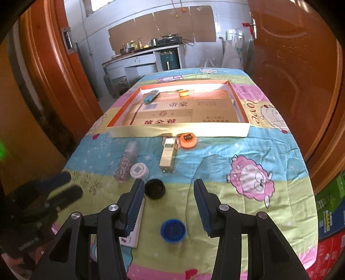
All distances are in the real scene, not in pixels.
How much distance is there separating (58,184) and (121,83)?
2.175 m

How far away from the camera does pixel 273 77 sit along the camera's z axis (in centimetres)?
54.6

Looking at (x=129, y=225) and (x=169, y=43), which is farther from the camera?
(x=169, y=43)

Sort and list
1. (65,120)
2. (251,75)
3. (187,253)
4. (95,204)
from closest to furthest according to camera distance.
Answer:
(187,253) < (95,204) < (65,120) < (251,75)

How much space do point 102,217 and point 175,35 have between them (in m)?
1.936

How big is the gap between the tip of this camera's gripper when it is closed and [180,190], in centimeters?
6.0

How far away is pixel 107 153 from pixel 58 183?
0.138 meters

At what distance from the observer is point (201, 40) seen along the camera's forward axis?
1.507 m

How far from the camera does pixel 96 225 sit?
61 mm

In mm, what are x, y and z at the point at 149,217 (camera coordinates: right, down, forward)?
(-28, 94, 162)

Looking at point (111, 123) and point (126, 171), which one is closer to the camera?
point (126, 171)

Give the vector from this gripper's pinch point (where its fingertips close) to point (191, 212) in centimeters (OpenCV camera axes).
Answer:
(2.6, 4.8, 2.8)

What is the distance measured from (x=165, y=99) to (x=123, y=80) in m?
1.877

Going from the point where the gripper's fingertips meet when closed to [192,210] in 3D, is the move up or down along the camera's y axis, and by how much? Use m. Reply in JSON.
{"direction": "down", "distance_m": 0.045}

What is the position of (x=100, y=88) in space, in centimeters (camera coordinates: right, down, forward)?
(-152.3, -130.2, 243.8)

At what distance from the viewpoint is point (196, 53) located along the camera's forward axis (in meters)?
1.648

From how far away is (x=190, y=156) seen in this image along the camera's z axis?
0.219 metres

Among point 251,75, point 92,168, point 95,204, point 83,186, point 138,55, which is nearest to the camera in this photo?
point 95,204

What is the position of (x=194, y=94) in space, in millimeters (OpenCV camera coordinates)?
(72, -155, 365)

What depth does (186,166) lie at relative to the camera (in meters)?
0.209

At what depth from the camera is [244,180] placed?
17.1 cm

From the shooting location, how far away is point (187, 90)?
401mm

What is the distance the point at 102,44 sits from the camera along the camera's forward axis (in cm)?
172.8

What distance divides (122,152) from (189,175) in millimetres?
144

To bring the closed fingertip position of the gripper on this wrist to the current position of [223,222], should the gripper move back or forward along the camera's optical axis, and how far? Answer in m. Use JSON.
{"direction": "back", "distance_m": 0.063}

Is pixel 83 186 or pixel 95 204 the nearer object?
pixel 95 204

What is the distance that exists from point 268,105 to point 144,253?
0.435m
